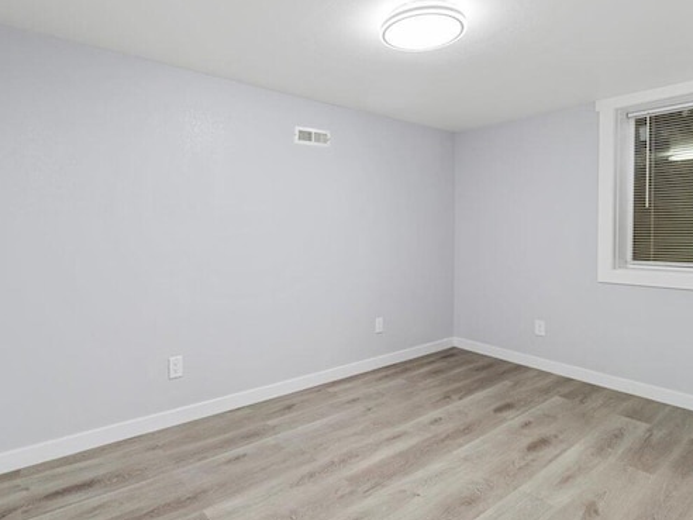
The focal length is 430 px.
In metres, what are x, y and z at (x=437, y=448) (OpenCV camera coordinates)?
(0.51, 1.08, 2.56)

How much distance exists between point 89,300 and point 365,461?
178 centimetres

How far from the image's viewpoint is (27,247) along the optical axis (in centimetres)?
213

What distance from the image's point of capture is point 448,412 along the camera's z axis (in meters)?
3.06

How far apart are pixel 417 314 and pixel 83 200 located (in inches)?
122

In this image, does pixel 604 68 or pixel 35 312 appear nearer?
pixel 35 312

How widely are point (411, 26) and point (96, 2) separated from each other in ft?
4.89

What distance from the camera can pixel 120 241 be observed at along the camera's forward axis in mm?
2438

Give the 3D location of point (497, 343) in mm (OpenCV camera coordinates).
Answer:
(1457, 803, 4354)

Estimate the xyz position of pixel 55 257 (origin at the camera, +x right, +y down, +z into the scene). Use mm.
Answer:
(-1581, -15, 2218)

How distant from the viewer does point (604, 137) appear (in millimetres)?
3517

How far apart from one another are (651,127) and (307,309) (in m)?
3.02

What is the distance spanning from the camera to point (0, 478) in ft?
6.74

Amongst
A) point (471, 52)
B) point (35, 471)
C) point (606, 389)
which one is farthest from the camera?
point (606, 389)

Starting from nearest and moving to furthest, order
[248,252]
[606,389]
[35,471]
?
[35,471] < [248,252] < [606,389]

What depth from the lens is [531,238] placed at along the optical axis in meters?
4.05

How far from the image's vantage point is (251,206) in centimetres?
302

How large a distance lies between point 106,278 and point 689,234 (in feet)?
13.2

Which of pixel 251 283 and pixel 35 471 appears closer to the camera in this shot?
pixel 35 471

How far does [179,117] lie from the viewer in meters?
2.63

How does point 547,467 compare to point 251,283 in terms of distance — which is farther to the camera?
point 251,283

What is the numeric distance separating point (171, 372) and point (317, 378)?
1.21 meters

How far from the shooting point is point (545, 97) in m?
3.45
